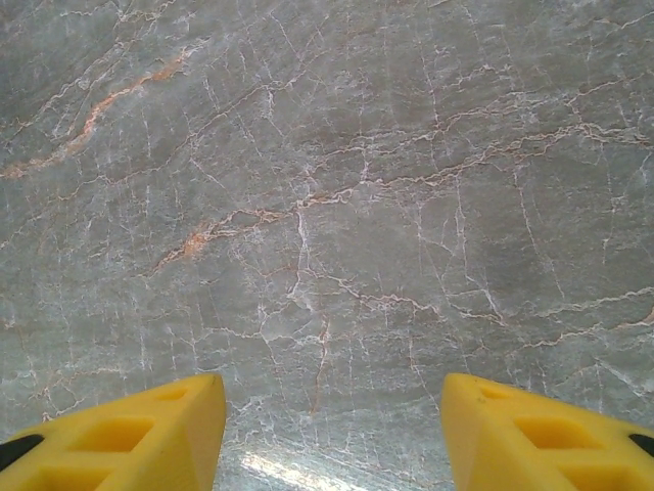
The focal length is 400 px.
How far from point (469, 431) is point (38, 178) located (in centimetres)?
29.3

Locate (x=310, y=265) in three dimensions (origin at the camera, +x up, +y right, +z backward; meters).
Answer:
(-0.010, -0.009, -0.180)

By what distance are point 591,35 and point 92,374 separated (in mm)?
289

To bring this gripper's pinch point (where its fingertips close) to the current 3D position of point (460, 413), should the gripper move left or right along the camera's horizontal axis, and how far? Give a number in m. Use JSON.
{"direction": "right", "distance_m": 0.026}

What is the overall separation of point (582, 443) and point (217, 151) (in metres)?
0.189

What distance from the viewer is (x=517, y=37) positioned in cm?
15.4

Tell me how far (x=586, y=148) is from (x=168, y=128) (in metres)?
0.199

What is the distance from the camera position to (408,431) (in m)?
0.160

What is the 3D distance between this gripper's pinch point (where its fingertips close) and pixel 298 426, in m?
0.097

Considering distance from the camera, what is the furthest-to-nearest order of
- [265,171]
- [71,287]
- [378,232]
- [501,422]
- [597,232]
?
[71,287], [265,171], [378,232], [597,232], [501,422]

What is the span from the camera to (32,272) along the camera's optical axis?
25.3cm

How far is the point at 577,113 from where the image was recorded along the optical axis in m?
0.145

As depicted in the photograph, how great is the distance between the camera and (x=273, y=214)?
19.0 cm

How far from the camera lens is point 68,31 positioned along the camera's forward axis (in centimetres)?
25.6

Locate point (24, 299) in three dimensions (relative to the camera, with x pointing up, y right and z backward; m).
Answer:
(-0.037, -0.198, -0.255)

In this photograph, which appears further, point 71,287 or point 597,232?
point 71,287

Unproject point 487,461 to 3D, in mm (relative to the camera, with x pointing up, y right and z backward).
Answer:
(-38, 27, -68)

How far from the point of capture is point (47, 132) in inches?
10.12

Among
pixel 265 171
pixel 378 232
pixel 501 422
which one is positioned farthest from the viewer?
pixel 265 171

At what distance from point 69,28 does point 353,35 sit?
19.9cm

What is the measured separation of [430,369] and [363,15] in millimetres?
156

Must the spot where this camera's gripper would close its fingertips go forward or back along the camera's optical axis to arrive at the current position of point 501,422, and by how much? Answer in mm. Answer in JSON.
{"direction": "back", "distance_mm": 26}

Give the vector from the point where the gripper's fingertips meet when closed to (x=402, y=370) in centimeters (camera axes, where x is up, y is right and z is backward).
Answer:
(-1.7, 2.8, -6.9)

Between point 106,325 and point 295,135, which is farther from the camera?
point 106,325

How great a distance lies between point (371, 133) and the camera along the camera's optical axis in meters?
0.174

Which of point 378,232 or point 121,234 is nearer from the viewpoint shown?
point 378,232

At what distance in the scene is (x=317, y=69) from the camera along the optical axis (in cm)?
18.6
